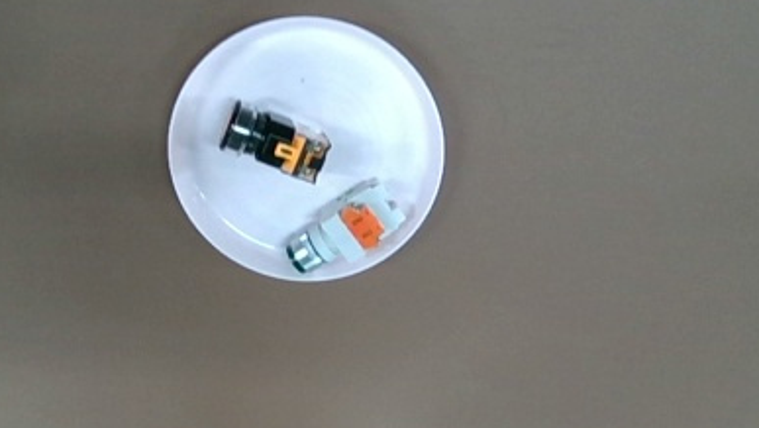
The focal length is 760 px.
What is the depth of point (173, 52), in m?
0.497
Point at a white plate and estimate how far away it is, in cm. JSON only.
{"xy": [314, 71], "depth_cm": 49.6}
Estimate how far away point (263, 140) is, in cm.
48.6
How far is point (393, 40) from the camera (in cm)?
49.2
